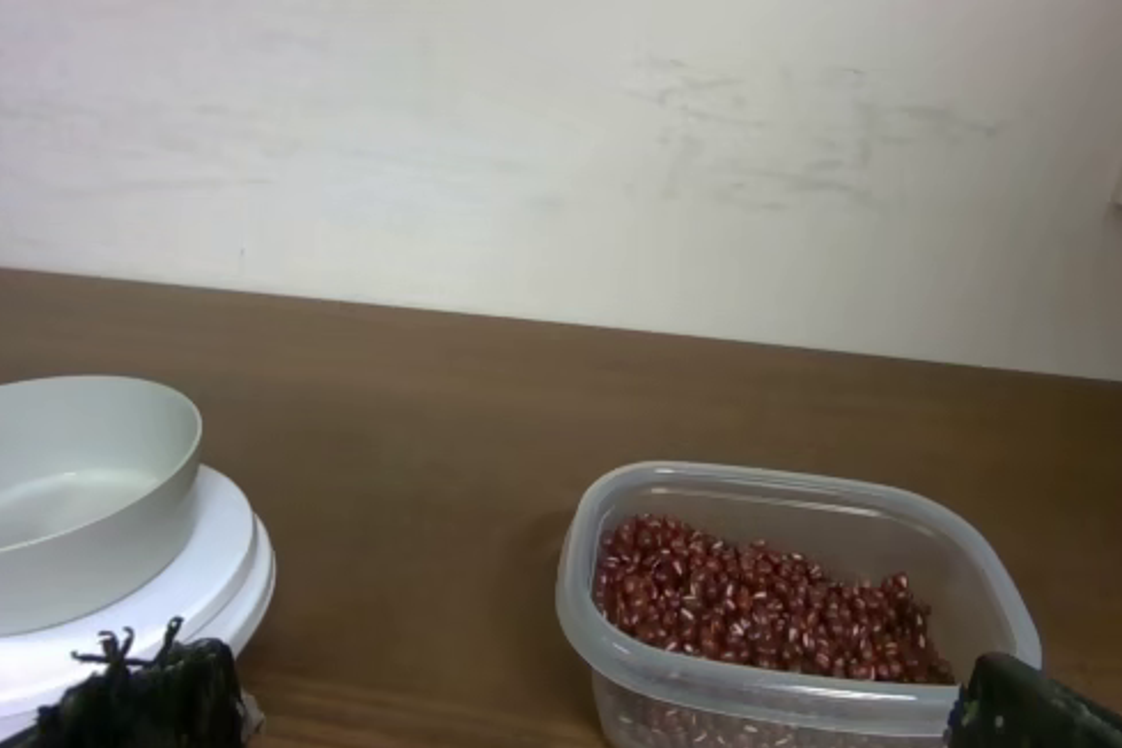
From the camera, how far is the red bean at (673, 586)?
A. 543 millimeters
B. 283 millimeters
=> B. 283 millimeters
